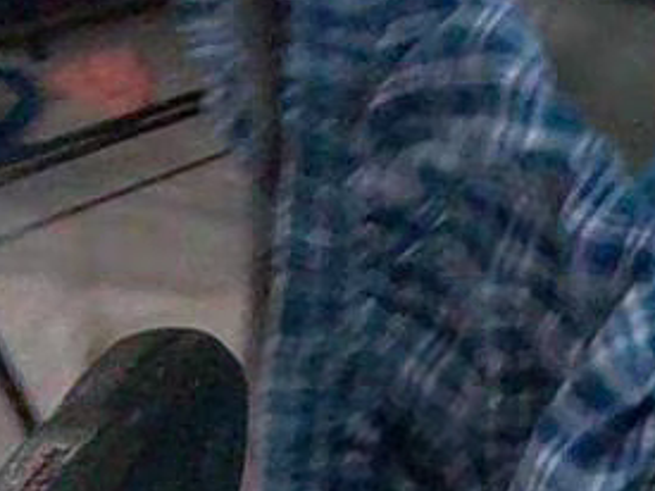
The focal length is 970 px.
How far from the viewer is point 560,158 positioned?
0.796 ft

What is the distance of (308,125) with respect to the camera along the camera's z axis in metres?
0.294

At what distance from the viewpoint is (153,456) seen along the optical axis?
0.255 feet

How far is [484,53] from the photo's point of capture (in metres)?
0.253

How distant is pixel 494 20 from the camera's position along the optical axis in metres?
0.251

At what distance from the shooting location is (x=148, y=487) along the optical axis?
0.077m

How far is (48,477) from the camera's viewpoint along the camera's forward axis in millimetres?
72

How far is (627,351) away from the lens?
0.220 meters
